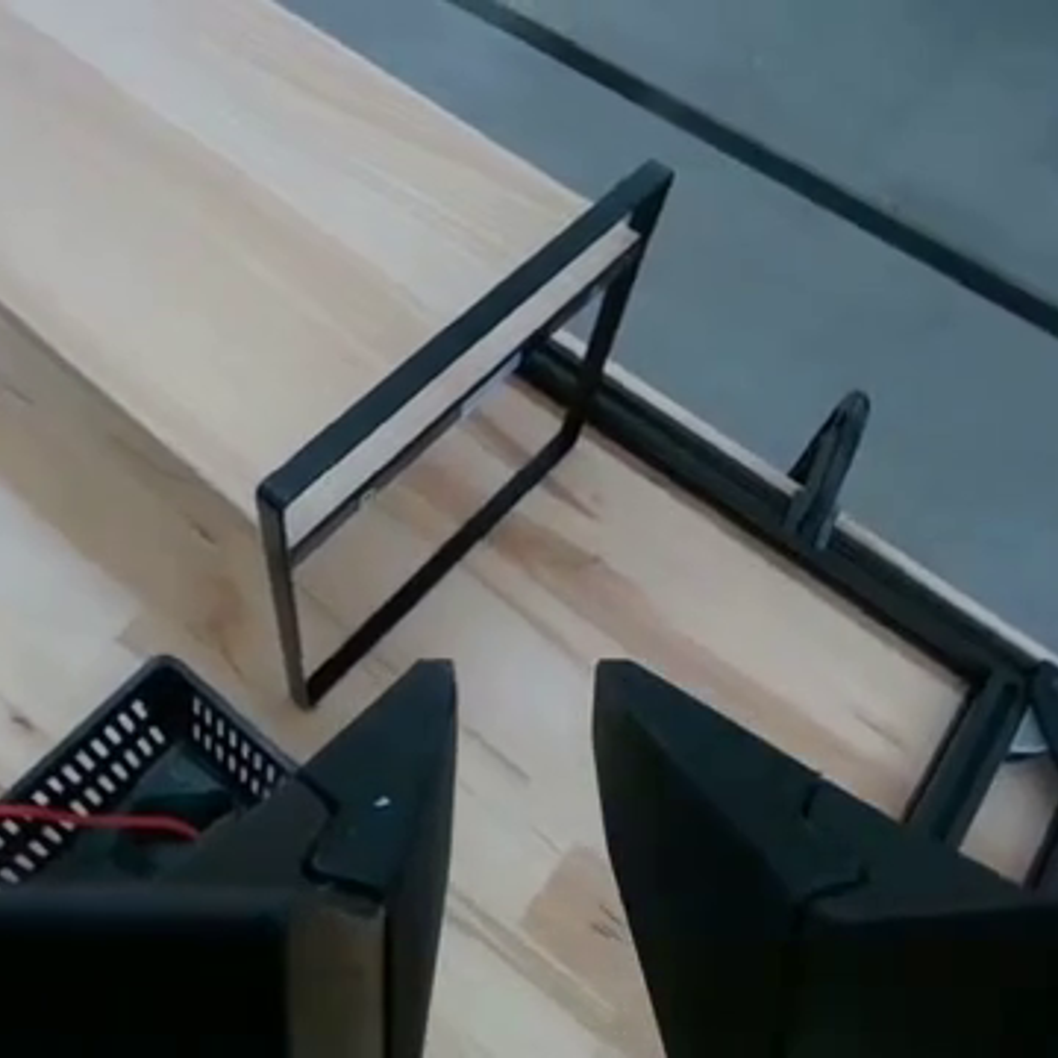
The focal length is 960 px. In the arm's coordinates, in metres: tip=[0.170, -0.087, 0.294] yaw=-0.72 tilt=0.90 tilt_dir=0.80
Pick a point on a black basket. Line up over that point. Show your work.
Black basket: at (163, 736)
Going straight down, the gripper lands at: (412, 986)
Error right in the picture ~ -0.107 m
Error up in the picture ~ 0.092 m
Picture right, in the arm's axes = (cos(yaw), sin(yaw)) = (cos(-0.72), sin(-0.72)) = (0.752, -0.659)
Picture up, in the arm's axes = (-sin(yaw), cos(yaw)) = (0.659, 0.752)
Move = error right * picture right + error up * picture up = -0.107 * (0.752, -0.659) + 0.092 * (0.659, 0.752) = (-0.020, 0.140) m
Target = tip + move = (0.170, -0.087) + (-0.020, 0.140) = (0.150, 0.053) m
Distance to move = sqrt((-0.020)**2 + 0.140**2) = 0.141 m
Lined up before the move (within 0.02 m)? 0.141 >= 0.02, so no
